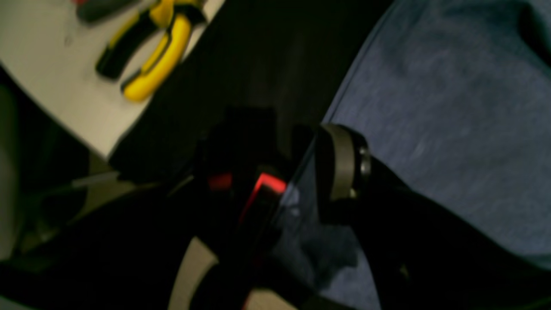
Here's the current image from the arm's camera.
larger camera distance the spot at pixel (473, 98) or the spot at pixel (191, 70): spot at pixel (191, 70)
the spot at pixel (119, 54) camera depth (centimetres): 21
depth to the spot at pixel (521, 63) (centimetres): 16
farther from camera (the spot at pixel (253, 20) vs the spot at pixel (494, 62)): spot at pixel (253, 20)
the spot at pixel (310, 127) depth estimate (centimetres): 17
distance between the spot at pixel (253, 20) and the spot at pixel (473, 98) (centimetres): 18
